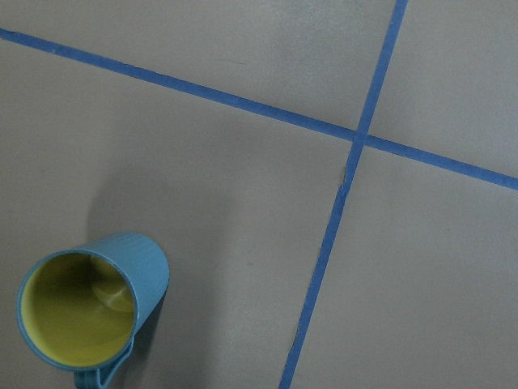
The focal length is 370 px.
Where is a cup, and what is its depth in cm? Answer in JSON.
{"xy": [87, 311], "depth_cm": 30.9}
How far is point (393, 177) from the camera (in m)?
0.34
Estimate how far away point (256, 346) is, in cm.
34.6
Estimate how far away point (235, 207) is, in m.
0.34
